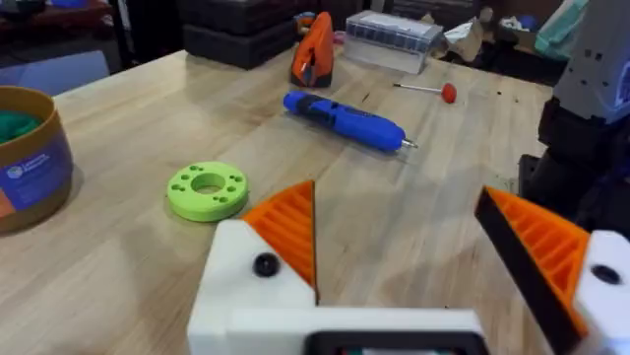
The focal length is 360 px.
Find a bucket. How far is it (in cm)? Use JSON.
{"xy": [35, 157], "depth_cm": 32.8}
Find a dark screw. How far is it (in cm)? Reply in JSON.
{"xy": [266, 261], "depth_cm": 13.2}
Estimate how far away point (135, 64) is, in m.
2.420
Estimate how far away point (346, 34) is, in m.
0.828
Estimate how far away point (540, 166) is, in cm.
44.2
